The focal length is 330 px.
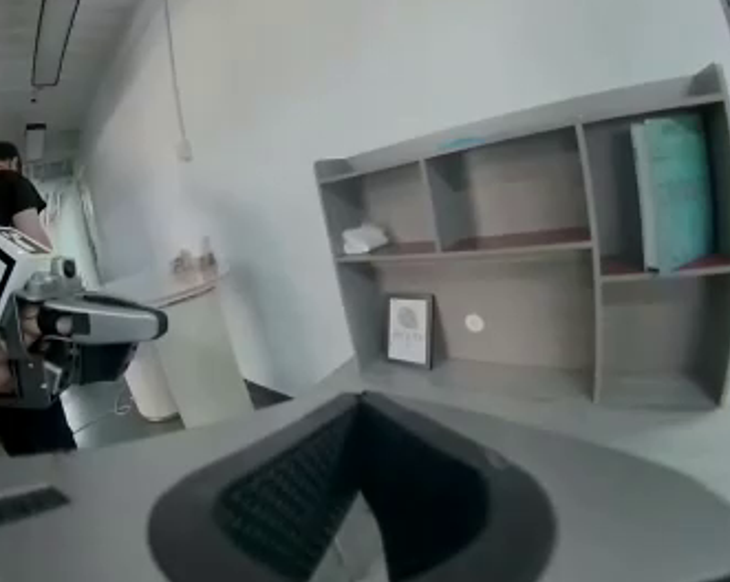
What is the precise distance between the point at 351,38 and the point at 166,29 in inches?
54.30

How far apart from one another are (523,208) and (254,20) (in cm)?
112.2

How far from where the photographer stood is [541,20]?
1.613 ft

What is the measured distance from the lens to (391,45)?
69.5 cm

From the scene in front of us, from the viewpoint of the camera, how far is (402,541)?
3.54 inches

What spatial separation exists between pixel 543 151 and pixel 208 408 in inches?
52.96

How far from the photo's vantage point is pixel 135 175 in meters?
2.060

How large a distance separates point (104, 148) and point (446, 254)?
3.441 m

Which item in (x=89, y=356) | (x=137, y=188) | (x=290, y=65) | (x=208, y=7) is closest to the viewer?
(x=89, y=356)

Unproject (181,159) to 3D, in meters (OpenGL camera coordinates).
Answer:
(-0.964, 0.659, -1.516)

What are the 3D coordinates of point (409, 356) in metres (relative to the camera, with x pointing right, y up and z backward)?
(0.123, -0.184, -0.943)

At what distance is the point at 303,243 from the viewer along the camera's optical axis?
3.737ft

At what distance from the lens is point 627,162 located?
0.521 m

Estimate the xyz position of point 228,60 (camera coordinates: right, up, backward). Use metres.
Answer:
(-0.558, 0.907, -1.078)

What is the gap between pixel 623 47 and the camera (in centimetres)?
43.0

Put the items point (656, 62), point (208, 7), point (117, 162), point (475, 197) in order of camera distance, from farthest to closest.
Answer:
point (117, 162) → point (208, 7) → point (475, 197) → point (656, 62)

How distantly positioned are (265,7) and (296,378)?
147.8cm

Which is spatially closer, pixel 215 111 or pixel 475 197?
pixel 475 197

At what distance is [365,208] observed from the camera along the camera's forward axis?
935 mm

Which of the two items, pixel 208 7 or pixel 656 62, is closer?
pixel 656 62

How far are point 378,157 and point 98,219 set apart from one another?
163.50 inches

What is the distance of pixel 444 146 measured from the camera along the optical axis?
2.095 ft

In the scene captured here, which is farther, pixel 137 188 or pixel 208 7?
pixel 137 188
